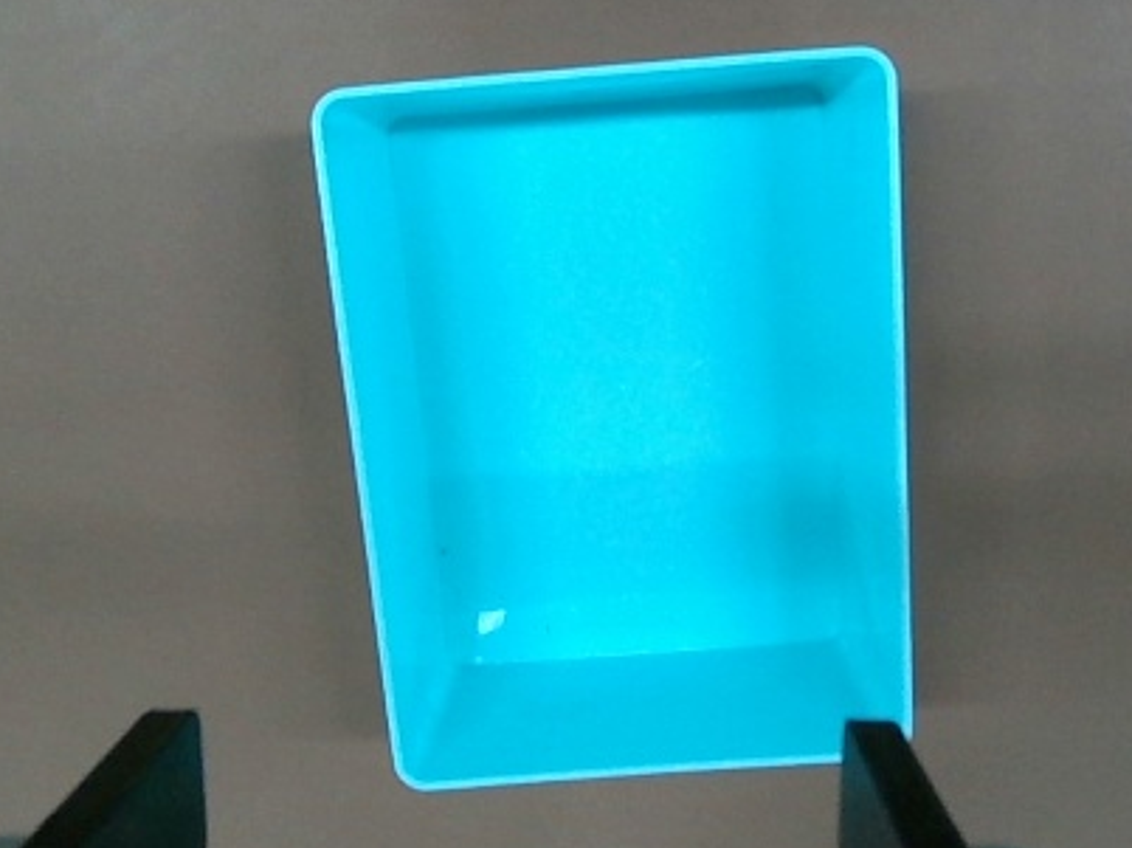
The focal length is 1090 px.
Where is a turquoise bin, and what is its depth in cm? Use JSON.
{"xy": [618, 283], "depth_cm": 55.2}
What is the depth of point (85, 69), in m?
0.54
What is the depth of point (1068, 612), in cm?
58.6
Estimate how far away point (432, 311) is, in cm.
55.3
